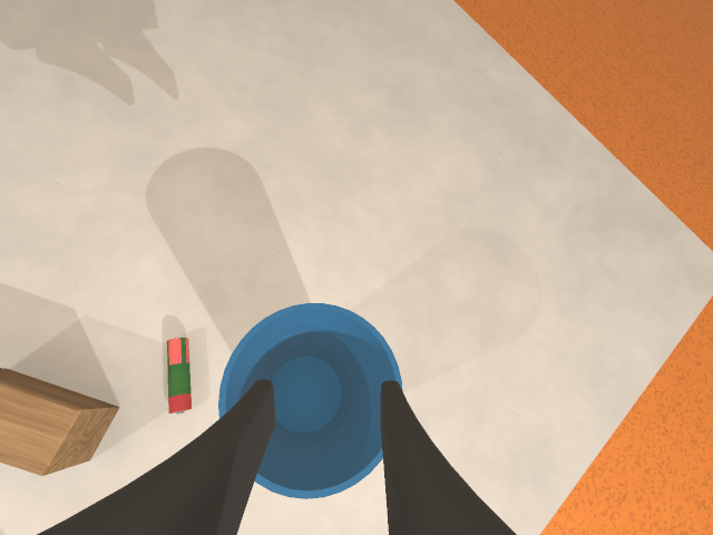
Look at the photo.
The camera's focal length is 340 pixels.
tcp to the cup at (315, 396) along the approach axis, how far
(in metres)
0.143 m

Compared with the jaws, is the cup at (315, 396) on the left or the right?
left

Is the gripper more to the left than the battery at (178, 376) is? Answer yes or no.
no

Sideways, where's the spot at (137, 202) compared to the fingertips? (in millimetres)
left: 179 mm

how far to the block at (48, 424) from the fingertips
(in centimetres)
18.6 cm

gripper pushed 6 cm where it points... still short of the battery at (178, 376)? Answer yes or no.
yes

